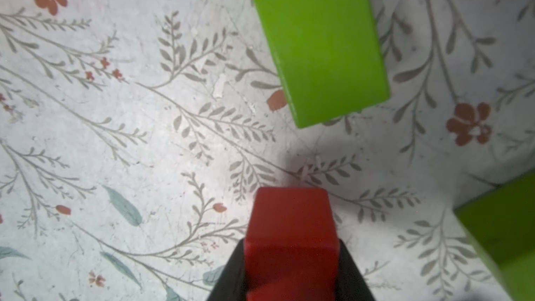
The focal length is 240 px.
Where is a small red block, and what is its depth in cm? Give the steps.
Pixel: (292, 246)
Opposite edges: (245, 259), (338, 261)
Apparent span = sqrt((338 - 245)**2 + (261 - 259)**2) = 93 px
Physical span ~ 2.7 cm
Distance from the camera = focal length * physical span / apparent span = 240 * 2.7 / 93 = 7.0 cm
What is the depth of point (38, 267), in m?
0.140
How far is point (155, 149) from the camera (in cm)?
11.2
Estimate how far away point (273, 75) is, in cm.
9.8
